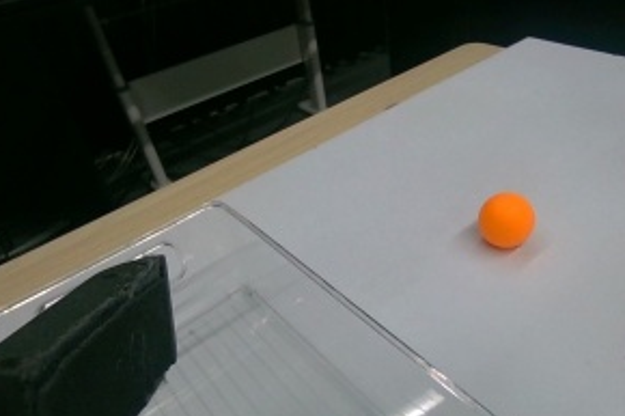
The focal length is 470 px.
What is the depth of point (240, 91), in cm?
228.0
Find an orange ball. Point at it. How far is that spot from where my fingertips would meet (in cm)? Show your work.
Where the fingertips would meet: pixel (399, 272), depth ≈ 11.4 cm
Orange ball: pixel (507, 214), depth ≈ 33.2 cm
Ahead = object depth − fingertip depth = 33.2 − 11.4 = 21.8 cm
Right of the fingertips ≈ 9.5 cm
Down from the fingertips ≈ -2.7 cm
Straight-line distance = √(ahead² + right² + down²) = √(21.8² + 9.5² + (-2.7)²) = 23.9 cm
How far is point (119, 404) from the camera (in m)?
0.069
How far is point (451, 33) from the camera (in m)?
1.015
